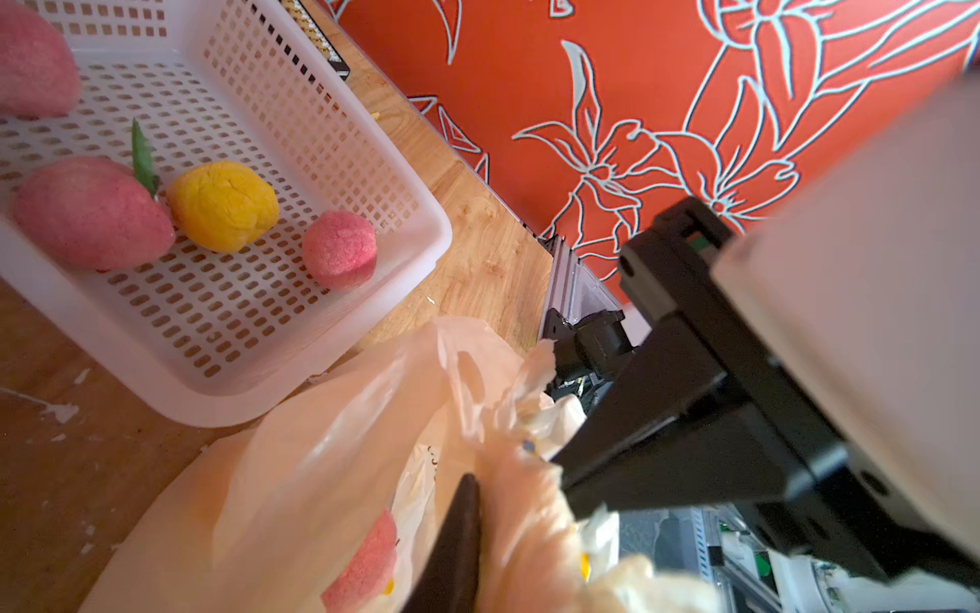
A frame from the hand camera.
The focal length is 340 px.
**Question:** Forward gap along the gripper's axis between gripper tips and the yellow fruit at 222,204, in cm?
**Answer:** Along where the gripper points, the separation between its tips and the yellow fruit at 222,204 is 19 centimetres.

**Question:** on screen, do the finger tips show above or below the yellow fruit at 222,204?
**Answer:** In the camera image, the finger tips are below the yellow fruit at 222,204.

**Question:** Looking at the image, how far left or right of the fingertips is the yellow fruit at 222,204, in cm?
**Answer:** The sideways correction needed to align the end effector with the yellow fruit at 222,204 is 20 centimetres left.

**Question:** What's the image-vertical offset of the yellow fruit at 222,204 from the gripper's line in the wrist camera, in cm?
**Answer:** In the gripper frame, the yellow fruit at 222,204's up/down displacement from the approach line is 3 centimetres up.

